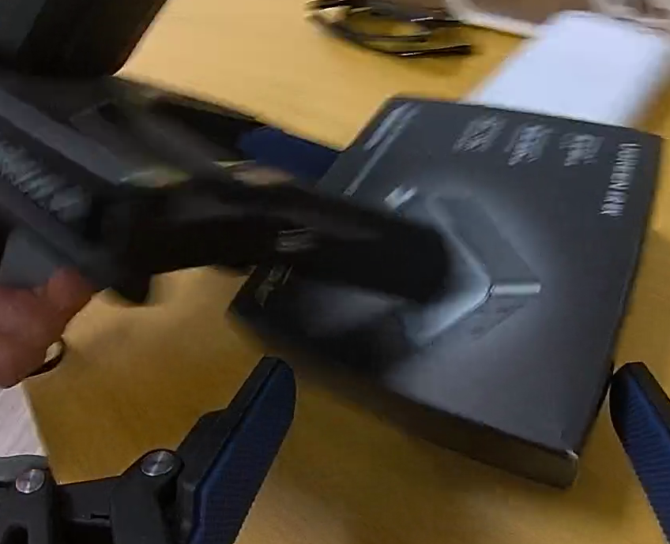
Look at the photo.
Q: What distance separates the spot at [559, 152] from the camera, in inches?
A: 5.0 in
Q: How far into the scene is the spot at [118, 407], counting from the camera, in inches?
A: 7.5 in
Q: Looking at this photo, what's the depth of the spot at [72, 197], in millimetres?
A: 79 mm
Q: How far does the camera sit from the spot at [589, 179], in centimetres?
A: 11.7 cm
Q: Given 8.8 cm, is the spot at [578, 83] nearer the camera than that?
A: nope
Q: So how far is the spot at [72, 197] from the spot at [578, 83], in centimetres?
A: 18.5 cm
